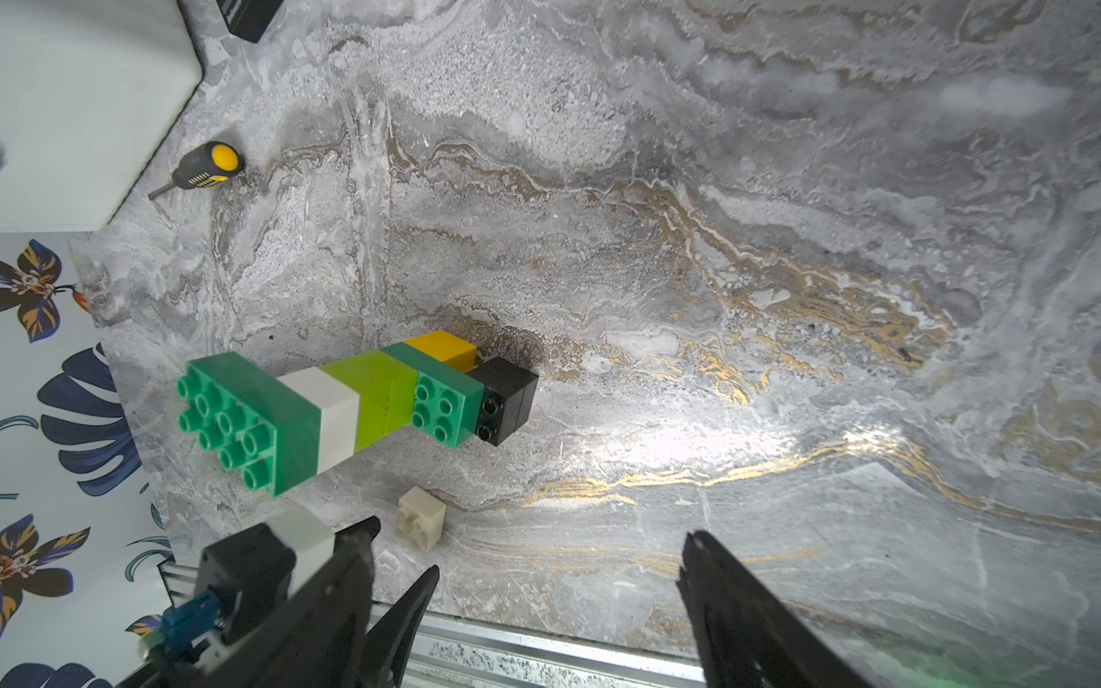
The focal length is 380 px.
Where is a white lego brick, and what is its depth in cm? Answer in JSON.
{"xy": [323, 390], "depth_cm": 17.8}
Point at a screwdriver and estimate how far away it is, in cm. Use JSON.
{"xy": [208, 165], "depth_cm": 31.5}
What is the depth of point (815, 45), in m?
0.157
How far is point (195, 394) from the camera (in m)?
0.164
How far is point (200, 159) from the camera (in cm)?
31.5
